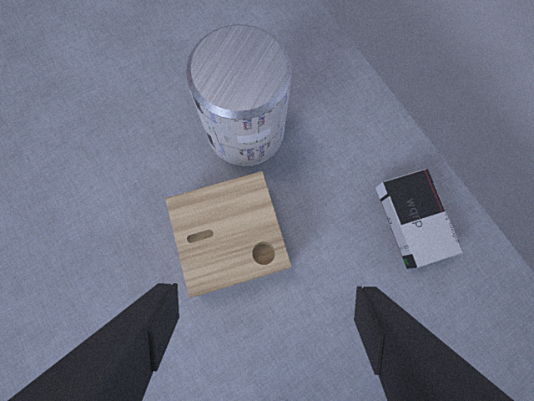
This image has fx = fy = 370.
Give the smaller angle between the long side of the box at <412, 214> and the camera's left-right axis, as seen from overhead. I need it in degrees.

73 degrees

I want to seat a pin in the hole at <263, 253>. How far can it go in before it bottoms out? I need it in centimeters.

1.5 cm

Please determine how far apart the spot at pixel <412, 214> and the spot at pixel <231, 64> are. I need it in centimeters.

19.6 cm

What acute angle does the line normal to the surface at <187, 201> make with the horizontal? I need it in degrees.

90 degrees

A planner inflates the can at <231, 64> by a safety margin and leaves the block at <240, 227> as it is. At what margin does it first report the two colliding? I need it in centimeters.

1.9 cm

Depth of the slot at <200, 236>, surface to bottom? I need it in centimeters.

0.7 cm

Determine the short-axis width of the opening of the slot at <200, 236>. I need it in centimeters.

0.7 cm

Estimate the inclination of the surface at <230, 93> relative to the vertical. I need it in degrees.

90 degrees

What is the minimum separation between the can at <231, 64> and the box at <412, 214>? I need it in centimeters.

9.9 cm

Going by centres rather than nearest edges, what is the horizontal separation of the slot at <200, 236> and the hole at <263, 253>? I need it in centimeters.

5.3 cm

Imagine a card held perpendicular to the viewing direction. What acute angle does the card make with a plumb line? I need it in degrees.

77 degrees

